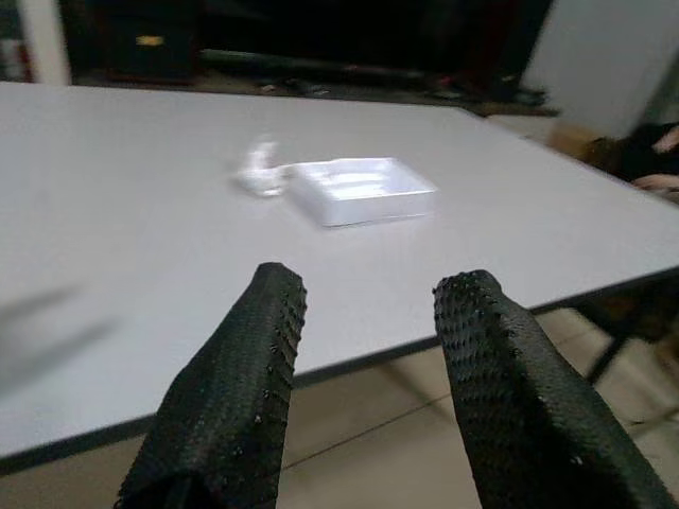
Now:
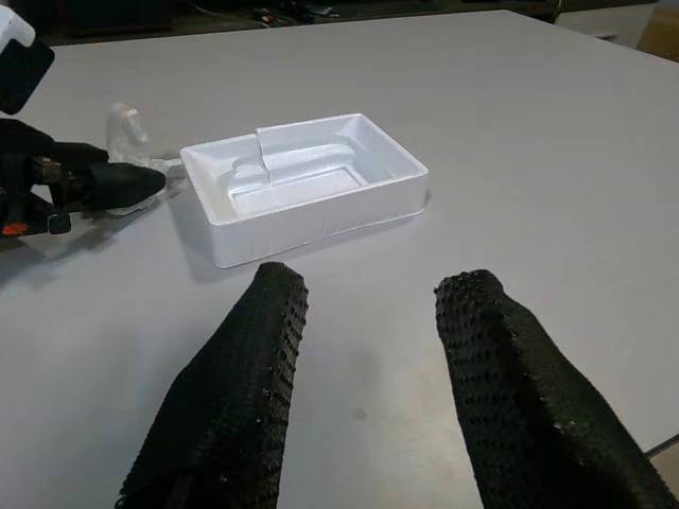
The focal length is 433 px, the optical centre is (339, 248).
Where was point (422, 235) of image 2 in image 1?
[433, 223]
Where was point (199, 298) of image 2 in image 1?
[327, 236]
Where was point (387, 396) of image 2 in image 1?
hidden
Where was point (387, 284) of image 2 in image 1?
[421, 240]
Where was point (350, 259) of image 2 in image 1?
[398, 228]
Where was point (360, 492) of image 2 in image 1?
hidden
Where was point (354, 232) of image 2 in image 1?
[397, 218]
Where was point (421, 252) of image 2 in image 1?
[434, 230]
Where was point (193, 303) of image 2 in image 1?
[325, 237]
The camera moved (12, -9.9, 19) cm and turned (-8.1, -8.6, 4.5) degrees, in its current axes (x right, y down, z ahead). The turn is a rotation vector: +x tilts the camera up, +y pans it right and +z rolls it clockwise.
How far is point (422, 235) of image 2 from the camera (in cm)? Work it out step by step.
In image 1: (433, 223)
Lens distortion: small
Without the rotation = (433, 223) rotated by (8.1, 8.6, -4.5) degrees = (502, 147)
Parallax in y = 147 − 235 = -88 px
Pixels from centre = 147 − 248 = -101 px
Depth = (focal length × move down − pixels from centre × move ahead) ÷ parallax = (433 × (-9.9) − (-101) × 19) ÷ (-88) = (-4286.7 − (-1919)) ÷ (-88) = -2367.7 ÷ (-88) = 26.9 cm
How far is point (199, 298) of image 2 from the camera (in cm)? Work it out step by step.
In image 1: (327, 236)
Lens distortion: small
Without the rotation = (327, 236) rotated by (8.1, 8.6, -4.5) degrees = (389, 172)
Parallax in x = 389 − 199 = 190 px
Pixels from centre = 389 − 339 = 50 px
Depth = (focal length × move right − pixels from centre × move ahead) ÷ parallax = (433 × 12 − 50 × 19) ÷ 190 = (5196 − 950) ÷ 190 = 4246 ÷ 190 = 22.3 cm
